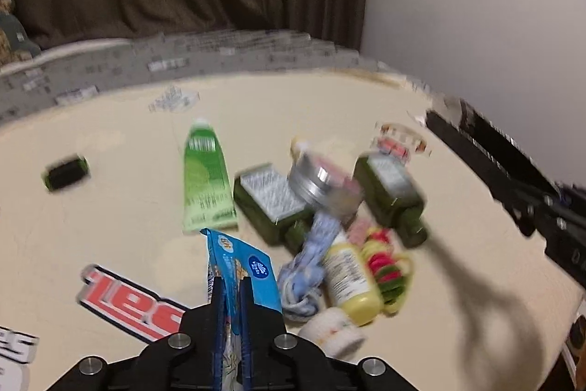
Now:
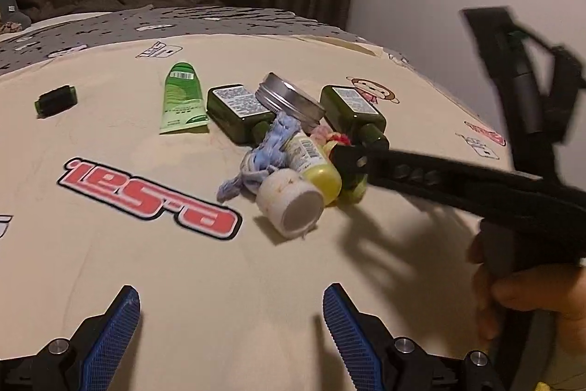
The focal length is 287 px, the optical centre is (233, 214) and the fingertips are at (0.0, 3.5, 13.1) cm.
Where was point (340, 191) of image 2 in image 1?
[378, 305]
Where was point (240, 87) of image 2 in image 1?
[271, 170]
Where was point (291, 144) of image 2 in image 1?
[330, 256]
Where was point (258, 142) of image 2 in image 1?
[293, 249]
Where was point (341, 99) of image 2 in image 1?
[378, 179]
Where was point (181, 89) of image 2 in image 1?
[204, 167]
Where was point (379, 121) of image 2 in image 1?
[418, 203]
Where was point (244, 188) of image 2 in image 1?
[283, 321]
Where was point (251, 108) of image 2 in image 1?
[285, 203]
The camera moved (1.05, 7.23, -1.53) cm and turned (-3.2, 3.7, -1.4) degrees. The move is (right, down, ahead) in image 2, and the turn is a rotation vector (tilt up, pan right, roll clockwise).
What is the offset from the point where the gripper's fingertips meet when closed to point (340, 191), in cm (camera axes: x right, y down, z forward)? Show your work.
In image 1: (378, 305)
Lens distortion: too large to triangulate
Depth by eye: about 19.5 cm
Right of the camera: about 7.6 cm
Down from the camera: about -1.6 cm
Offset = (right, down, depth) - fingertips = (7.6, -1.6, 19.5) - (0.0, 3.5, 13.1) = (7.6, -5.1, 6.4) cm
Is that point where the fingertips would close? no
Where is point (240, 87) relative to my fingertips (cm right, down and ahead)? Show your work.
In image 1: (271, 170)
Lens distortion: too large to triangulate
Depth by eye: about 25.9 cm
Right of the camera: about 0.7 cm
Down from the camera: about -12.3 cm
Offset = (right, down, depth) - fingertips = (0.7, -12.3, 25.9) - (0.0, 3.5, 13.1) = (0.7, -15.8, 12.8) cm
Is that point where the fingertips would close? no
